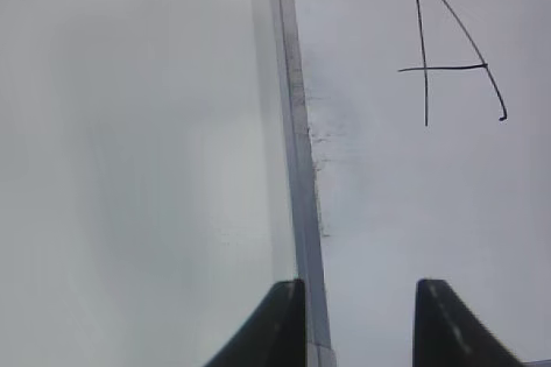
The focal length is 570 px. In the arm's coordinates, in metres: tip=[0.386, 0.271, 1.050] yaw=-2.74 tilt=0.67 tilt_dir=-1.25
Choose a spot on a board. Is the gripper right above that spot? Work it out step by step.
Board: at (379, 213)
Spot straight below the gripper: (330, 346)
Offset right in the image ~ 0.031 m
Offset up in the image ~ 0.085 m
Image right, in the arm's axes = (cos(yaw), sin(yaw)) = (cos(-2.74), sin(-2.74)) = (-0.920, -0.391)
Image up, in the arm's axes = (-sin(yaw), cos(yaw)) = (0.391, -0.920)
Move = offset right * image right + offset up * image up = 0.031 * (-0.920, -0.391) + 0.085 * (0.391, -0.920) = (0.005, -0.090) m
Target = tip + move = (0.386, 0.271) + (0.005, -0.090) = (0.391, 0.181) m
Length of the move = sqrt(0.005**2 + (-0.090)**2) = 0.090 m
Lined up (within 0.02 m)? 0.090 >= 0.02, so no
